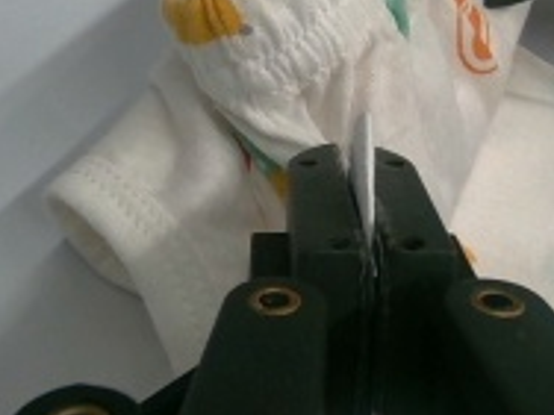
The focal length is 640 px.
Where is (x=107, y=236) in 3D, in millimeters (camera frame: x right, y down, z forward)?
(-26, 4, 98)

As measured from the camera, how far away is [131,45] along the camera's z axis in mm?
159

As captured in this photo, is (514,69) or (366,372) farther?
(514,69)

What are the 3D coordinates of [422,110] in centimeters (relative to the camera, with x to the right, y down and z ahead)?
(3.1, -2.1, 13.6)

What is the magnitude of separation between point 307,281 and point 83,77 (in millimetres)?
95

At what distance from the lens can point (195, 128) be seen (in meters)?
0.111

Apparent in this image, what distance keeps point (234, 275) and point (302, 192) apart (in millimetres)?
19

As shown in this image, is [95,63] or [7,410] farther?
[95,63]

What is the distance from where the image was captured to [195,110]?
113 mm

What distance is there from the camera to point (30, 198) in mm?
130

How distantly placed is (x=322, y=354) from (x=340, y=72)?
0.065 metres

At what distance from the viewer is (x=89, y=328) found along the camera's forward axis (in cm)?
12.3

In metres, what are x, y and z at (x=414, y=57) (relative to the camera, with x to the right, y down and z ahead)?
(0.029, -0.032, 0.135)

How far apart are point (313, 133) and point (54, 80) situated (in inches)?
2.68

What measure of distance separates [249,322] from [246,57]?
2.04 inches

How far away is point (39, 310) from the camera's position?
121 mm

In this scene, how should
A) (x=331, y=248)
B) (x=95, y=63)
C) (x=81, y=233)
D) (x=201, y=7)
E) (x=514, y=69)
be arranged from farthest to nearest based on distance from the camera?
(x=514, y=69)
(x=95, y=63)
(x=81, y=233)
(x=201, y=7)
(x=331, y=248)

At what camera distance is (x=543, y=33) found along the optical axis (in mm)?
246

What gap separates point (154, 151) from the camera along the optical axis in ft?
0.353

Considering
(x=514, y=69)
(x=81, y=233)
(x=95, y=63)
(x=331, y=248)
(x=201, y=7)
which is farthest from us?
(x=514, y=69)

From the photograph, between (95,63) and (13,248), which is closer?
(13,248)

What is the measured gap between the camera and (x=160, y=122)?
11.3 centimetres
